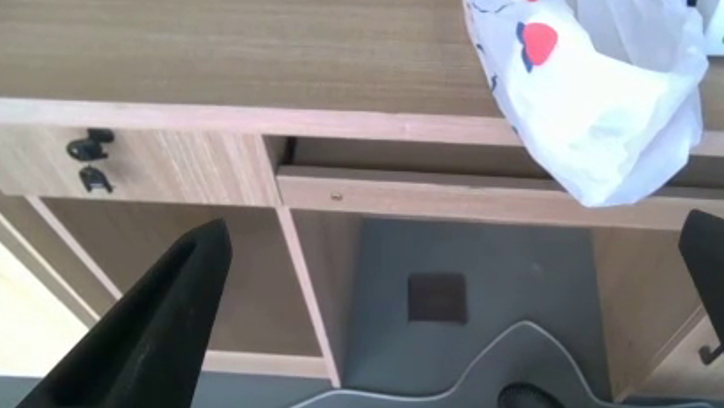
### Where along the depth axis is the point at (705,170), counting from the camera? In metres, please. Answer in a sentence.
Looking through the camera, the point at (705,170) is about 0.534 m away.

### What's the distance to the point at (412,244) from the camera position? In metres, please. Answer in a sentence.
The point at (412,244) is at a depth of 1.203 m.

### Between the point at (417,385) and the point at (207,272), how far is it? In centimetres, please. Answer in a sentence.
The actual distance between the point at (207,272) and the point at (417,385) is close to 96.7 cm.

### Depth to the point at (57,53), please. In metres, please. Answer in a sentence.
Along the camera's viewing axis, the point at (57,53) is 0.515 m out.

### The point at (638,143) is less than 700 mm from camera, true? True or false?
True

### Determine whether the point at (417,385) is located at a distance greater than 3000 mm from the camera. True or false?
False

